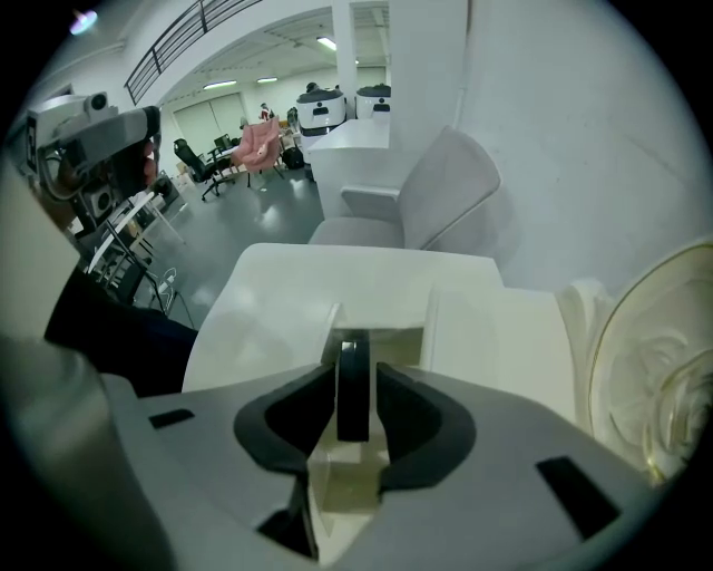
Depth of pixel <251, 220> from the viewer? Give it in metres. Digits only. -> 1.770
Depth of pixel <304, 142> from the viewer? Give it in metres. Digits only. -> 1.641
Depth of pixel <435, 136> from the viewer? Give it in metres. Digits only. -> 0.482
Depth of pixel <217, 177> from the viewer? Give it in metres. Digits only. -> 2.555
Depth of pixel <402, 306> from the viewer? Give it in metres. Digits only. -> 0.209
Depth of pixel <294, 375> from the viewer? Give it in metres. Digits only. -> 0.083
